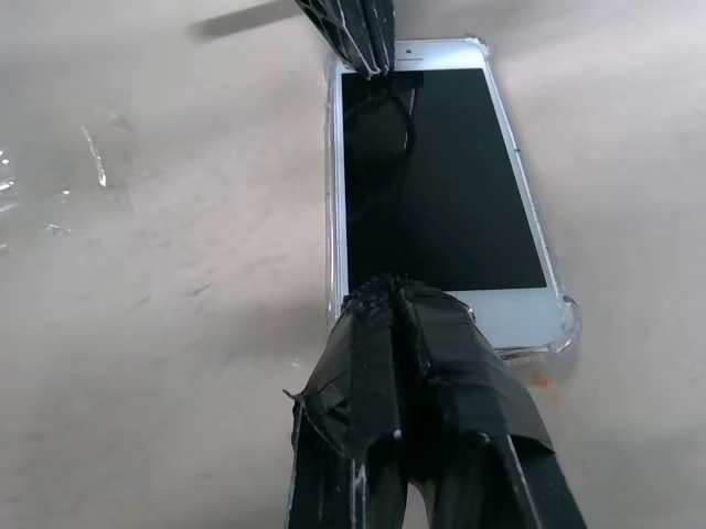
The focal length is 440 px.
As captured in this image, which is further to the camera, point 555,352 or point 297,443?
point 555,352

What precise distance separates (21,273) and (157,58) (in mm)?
90

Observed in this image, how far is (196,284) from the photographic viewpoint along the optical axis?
12.3 centimetres

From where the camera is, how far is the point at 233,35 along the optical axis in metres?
0.164

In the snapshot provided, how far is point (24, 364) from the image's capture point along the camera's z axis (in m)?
0.110

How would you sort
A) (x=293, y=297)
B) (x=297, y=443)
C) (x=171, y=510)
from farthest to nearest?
(x=293, y=297) > (x=171, y=510) > (x=297, y=443)

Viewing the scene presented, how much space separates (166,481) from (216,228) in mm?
69

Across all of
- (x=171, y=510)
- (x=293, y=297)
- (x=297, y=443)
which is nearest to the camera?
(x=297, y=443)

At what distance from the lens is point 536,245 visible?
0.392 ft

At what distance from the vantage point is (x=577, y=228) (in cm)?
12.4

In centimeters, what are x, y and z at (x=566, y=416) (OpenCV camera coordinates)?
(5.0, 3.5, 9.9)

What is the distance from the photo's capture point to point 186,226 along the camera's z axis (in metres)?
0.131

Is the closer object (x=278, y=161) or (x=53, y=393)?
(x=53, y=393)

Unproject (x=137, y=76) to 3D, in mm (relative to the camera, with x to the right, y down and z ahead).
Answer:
(-76, -68, 156)

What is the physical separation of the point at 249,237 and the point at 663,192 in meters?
0.124

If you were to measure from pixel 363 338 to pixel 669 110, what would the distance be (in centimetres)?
14.3

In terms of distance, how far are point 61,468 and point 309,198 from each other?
93 mm

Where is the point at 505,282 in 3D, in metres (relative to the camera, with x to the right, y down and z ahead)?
(0.041, 0.005, 0.114)

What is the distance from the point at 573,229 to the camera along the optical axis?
12.3 centimetres

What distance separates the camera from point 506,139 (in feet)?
0.449

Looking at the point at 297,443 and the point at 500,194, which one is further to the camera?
the point at 500,194

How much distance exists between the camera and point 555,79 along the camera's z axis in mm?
153

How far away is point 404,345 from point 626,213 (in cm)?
9.4
